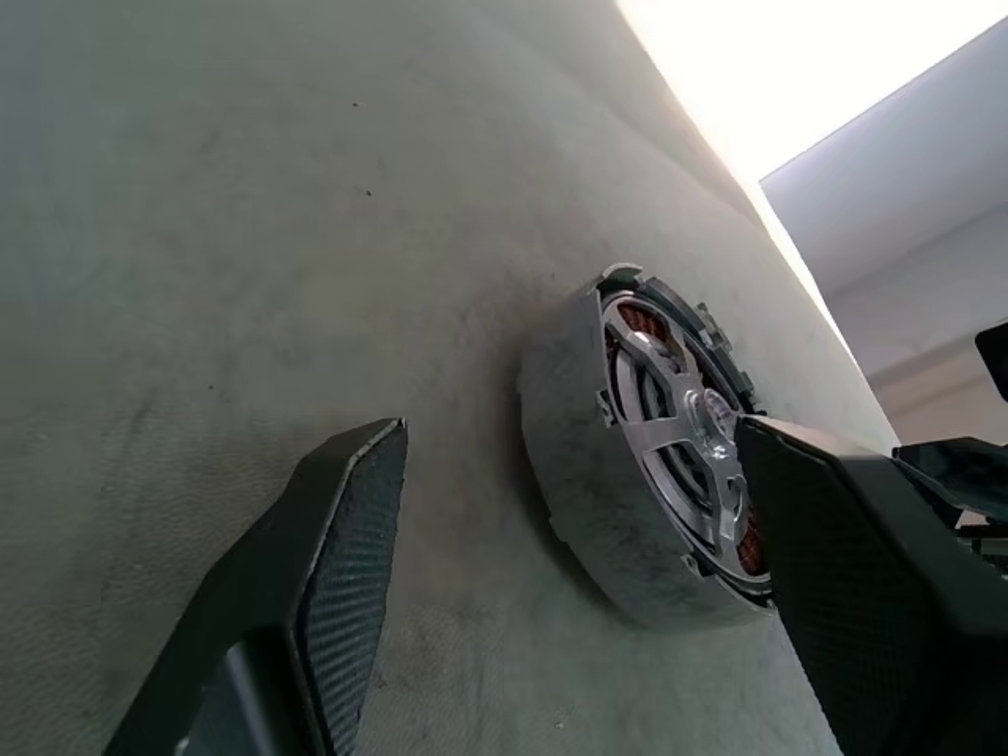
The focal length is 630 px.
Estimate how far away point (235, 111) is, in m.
0.129
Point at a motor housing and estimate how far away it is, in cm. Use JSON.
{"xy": [561, 460], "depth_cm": 13.5}
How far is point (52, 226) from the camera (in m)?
0.090
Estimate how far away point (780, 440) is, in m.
0.087
